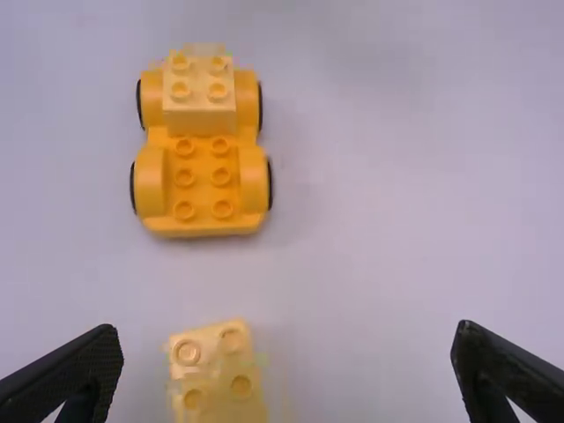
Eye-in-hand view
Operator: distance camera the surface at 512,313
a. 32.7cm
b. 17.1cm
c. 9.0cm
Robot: b.
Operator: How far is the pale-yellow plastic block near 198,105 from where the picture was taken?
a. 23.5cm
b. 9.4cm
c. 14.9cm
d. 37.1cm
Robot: c.
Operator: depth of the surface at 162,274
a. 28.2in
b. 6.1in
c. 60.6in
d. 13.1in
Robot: b.
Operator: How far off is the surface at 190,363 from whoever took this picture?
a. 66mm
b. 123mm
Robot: b.
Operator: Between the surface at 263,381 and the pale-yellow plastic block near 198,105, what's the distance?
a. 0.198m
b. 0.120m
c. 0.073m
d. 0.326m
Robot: b.
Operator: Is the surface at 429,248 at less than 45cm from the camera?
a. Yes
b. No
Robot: a.
